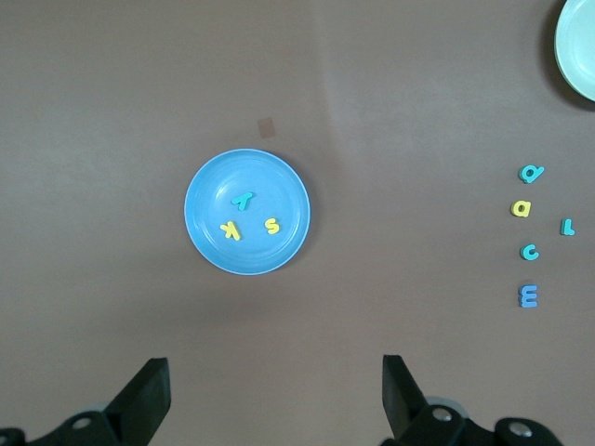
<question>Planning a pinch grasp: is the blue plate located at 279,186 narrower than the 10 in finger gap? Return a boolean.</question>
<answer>True</answer>
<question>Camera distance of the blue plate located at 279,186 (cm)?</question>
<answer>57 cm</answer>
